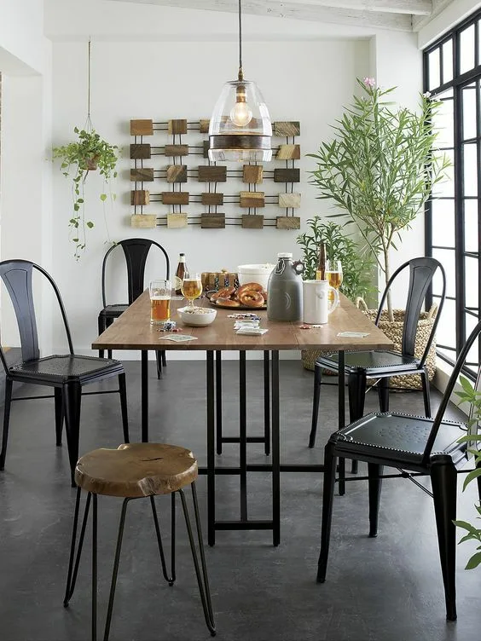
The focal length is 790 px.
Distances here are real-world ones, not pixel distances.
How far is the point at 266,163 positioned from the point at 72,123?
66.4 inches

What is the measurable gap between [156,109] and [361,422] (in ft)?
15.0

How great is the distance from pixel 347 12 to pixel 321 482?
13.4 ft

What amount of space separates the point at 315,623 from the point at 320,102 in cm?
514

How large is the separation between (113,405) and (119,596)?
2733 mm

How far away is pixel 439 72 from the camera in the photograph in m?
5.98

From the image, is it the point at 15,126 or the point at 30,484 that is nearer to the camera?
the point at 30,484

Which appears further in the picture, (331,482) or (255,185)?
(255,185)

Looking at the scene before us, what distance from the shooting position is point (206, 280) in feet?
14.1

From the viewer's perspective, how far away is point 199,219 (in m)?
6.81

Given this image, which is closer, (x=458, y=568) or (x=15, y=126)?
(x=458, y=568)

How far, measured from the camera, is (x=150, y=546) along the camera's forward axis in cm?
300

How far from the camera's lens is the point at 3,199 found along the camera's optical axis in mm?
6395

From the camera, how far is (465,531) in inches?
123

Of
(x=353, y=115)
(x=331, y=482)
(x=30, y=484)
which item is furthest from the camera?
(x=353, y=115)

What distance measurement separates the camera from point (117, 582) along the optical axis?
2.71 metres

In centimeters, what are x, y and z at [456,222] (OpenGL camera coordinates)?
(152, 69, -555)

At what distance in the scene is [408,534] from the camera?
3.16 m

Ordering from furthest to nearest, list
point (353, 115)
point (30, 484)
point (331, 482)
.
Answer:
point (353, 115) > point (30, 484) > point (331, 482)

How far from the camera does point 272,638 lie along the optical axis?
7.71 ft

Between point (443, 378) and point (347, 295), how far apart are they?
1027 millimetres

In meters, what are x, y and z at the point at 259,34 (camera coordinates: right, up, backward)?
(0.16, 2.33, -6.42)

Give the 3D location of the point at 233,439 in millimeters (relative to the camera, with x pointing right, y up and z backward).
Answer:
(-38, -618, -4098)
